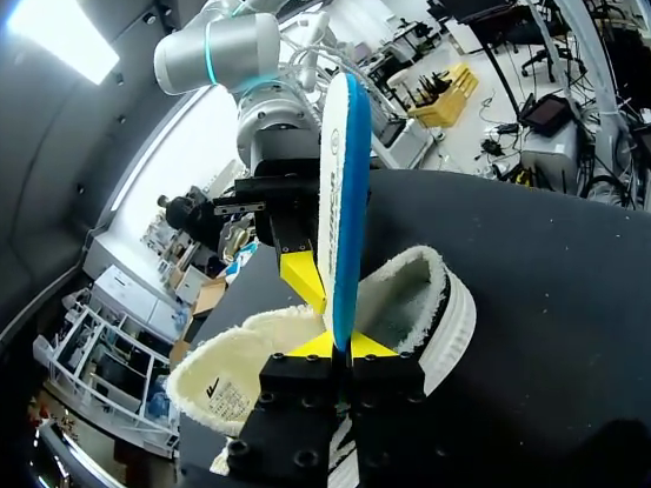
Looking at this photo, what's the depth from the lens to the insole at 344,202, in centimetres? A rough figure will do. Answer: 7
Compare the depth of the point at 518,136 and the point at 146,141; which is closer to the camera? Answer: point at 518,136
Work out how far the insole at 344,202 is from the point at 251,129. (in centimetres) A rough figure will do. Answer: 22
